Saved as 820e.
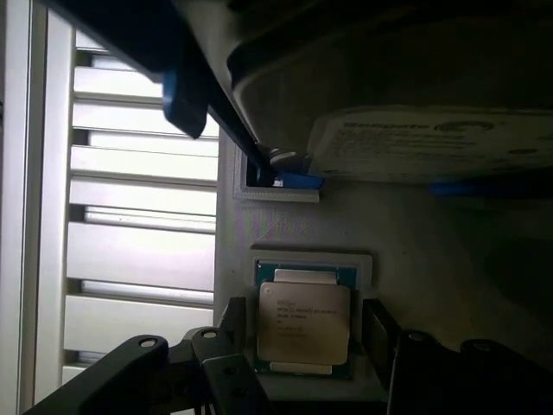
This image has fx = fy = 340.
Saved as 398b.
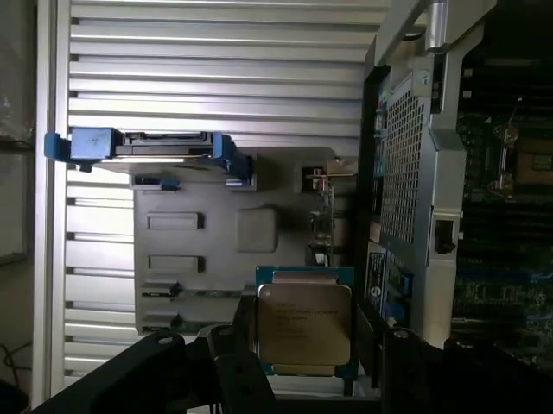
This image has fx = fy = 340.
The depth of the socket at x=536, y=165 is 335 millimetres.
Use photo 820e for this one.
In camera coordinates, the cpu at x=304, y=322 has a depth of 153 millimetres.
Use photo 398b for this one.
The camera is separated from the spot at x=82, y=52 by 373 millimetres.
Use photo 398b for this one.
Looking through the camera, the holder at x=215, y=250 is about 365 millimetres away.
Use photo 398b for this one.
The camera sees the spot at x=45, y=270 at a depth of 383 millimetres.
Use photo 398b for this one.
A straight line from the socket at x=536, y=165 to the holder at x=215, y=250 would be 337 millimetres long.
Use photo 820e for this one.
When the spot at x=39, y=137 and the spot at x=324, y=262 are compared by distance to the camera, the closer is the spot at x=324, y=262.
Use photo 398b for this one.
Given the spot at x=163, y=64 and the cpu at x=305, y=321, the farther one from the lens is the spot at x=163, y=64.
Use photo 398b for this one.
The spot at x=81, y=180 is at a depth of 379 millimetres.
